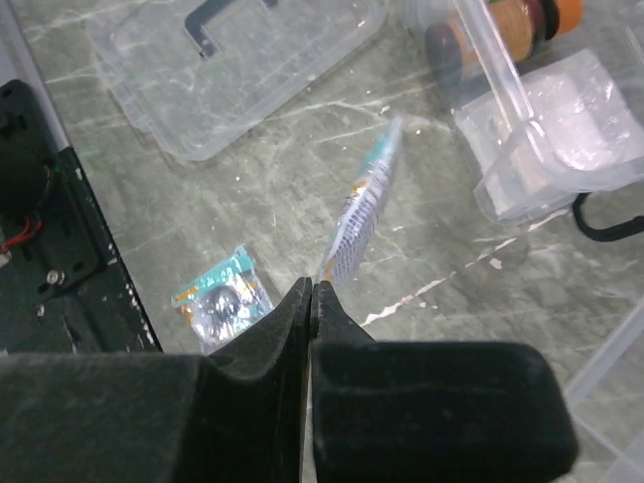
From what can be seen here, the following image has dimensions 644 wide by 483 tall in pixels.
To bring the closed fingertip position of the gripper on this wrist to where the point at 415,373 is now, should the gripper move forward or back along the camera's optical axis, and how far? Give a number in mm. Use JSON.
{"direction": "back", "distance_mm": 117}

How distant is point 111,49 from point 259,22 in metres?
0.140

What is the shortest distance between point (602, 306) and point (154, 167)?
35.8 cm

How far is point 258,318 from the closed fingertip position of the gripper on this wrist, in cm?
15.1

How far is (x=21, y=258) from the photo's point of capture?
1.080 ft

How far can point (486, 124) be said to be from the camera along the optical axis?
287 millimetres

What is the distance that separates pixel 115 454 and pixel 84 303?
0.349 metres

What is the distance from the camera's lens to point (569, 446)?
0.029 m

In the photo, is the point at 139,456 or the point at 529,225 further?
the point at 529,225

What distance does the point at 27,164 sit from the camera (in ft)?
1.017

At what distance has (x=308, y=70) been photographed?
0.324 m

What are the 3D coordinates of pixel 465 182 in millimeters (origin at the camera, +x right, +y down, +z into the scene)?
(101, -42, 294)

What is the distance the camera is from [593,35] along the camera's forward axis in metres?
0.295

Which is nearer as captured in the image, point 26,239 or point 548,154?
point 548,154

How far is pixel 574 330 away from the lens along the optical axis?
270 mm

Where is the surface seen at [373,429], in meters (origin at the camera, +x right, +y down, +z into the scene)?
(0.003, 0.014, 0.030)

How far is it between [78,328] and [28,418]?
345mm

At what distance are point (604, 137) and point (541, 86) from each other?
0.055 m

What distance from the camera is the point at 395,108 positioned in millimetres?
310

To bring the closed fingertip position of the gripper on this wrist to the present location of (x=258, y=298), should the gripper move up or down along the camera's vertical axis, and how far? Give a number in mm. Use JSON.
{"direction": "down", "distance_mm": 27}

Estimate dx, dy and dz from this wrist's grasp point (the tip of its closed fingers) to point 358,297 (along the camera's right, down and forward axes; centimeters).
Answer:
(2.5, 2.7, 14.4)

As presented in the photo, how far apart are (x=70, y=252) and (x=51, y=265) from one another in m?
0.020

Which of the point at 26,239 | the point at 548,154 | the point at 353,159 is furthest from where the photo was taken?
the point at 26,239

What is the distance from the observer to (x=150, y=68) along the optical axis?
0.346 metres

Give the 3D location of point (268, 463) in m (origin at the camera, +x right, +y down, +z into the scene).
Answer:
(-0.010, 0.035, 0.061)

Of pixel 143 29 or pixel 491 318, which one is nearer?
pixel 491 318

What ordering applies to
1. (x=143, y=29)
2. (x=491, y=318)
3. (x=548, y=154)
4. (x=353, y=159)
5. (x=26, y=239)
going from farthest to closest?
(x=143, y=29)
(x=26, y=239)
(x=353, y=159)
(x=491, y=318)
(x=548, y=154)
